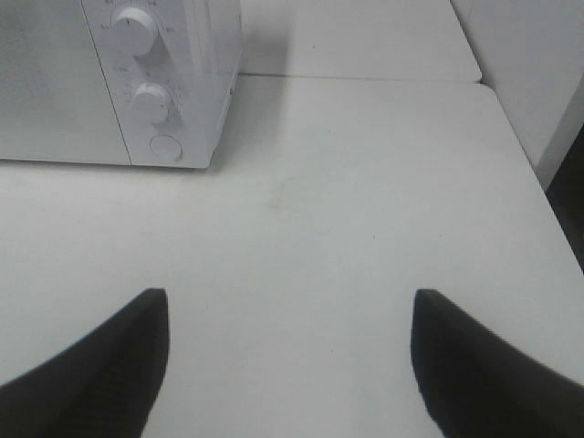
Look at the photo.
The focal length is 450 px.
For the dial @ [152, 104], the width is 40 millimeters.
